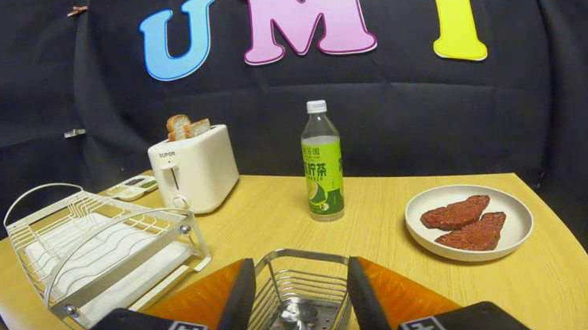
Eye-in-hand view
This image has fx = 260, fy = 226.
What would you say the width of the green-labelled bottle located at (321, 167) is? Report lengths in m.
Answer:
Maybe 0.058 metres.
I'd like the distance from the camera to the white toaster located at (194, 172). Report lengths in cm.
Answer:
Its depth is about 45.5 centimetres.
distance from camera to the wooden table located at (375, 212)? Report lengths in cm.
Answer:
Its depth is about 42.7 centimetres.
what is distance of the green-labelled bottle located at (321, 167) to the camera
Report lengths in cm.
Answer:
39.1 centimetres from the camera.
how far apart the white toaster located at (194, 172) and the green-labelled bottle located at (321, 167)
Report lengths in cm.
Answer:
I get 23.9 centimetres.
